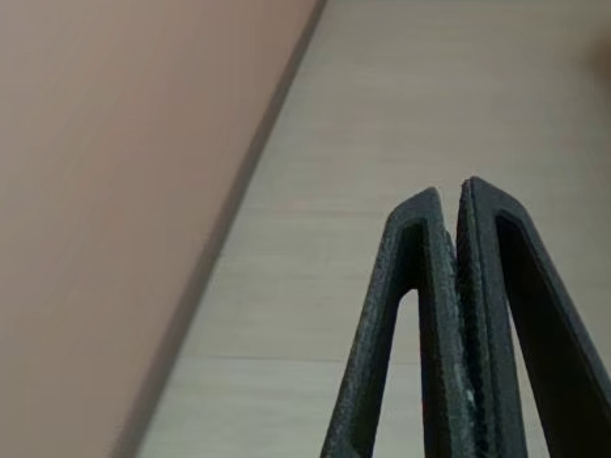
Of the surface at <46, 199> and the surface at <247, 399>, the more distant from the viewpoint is the surface at <247, 399>.
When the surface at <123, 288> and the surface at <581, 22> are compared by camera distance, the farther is the surface at <581, 22>.
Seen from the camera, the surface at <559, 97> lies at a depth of 189.1 centimeters.
